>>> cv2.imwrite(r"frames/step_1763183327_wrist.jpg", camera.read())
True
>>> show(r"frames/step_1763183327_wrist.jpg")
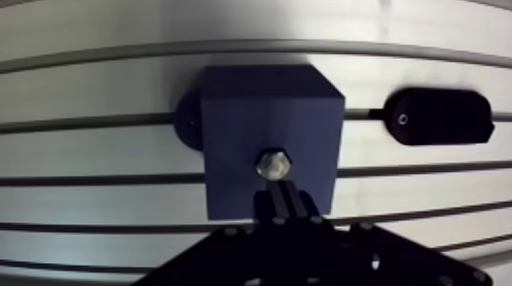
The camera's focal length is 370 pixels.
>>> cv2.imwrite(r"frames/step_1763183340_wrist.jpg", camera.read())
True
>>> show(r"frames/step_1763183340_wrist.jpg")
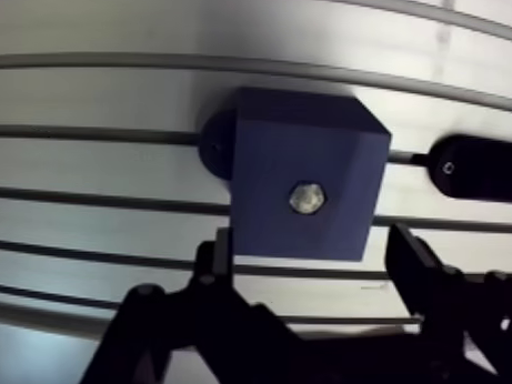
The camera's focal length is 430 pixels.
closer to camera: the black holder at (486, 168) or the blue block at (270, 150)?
The blue block
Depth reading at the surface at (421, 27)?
Approximately 23.7 cm
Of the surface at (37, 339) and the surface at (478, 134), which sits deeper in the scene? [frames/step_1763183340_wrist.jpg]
The surface at (37, 339)
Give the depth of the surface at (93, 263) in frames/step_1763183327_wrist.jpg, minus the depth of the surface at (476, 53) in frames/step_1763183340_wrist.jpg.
6.6 cm
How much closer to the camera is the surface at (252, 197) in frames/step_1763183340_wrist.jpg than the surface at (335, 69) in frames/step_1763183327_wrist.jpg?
4.5 cm
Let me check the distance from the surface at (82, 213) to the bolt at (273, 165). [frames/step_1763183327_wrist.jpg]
Approximately 18.6 cm
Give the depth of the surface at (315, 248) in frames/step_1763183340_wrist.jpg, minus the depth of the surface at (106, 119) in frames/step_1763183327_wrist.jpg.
-3.4 cm
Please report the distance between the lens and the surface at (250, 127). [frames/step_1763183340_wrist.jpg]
Approximately 19.4 cm
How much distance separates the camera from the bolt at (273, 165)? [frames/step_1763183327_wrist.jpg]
Approximately 19.4 cm
